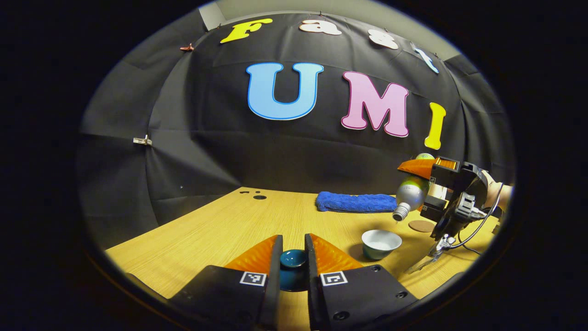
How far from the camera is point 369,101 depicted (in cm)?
55.8

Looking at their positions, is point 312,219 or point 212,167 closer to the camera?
point 312,219

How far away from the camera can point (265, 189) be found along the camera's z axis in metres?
0.728

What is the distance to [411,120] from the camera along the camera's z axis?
56.4 cm

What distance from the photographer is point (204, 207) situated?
0.398 meters

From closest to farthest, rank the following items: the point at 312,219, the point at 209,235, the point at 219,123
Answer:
1. the point at 209,235
2. the point at 312,219
3. the point at 219,123

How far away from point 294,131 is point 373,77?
1.696ft

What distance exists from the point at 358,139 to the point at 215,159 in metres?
0.670

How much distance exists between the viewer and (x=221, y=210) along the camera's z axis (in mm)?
404

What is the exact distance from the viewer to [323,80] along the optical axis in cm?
53.8

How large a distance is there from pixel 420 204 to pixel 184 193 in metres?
0.837

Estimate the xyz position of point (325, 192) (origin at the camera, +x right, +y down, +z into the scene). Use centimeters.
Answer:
(13.3, 12.2, 67.0)

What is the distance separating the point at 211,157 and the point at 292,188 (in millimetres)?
427

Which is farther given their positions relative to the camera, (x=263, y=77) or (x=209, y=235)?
(x=263, y=77)

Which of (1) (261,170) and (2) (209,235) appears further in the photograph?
(1) (261,170)

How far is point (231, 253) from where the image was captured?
0.679 ft

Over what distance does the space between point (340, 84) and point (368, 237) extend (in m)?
0.658

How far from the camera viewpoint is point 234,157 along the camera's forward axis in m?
0.645

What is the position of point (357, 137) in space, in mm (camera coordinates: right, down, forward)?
(269, -159, 615)

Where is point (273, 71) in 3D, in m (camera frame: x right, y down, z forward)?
(-0.101, -0.479, 0.507)

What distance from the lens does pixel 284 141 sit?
627 mm

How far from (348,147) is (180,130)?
775 millimetres

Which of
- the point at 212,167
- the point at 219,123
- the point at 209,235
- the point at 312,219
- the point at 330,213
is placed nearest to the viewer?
the point at 209,235
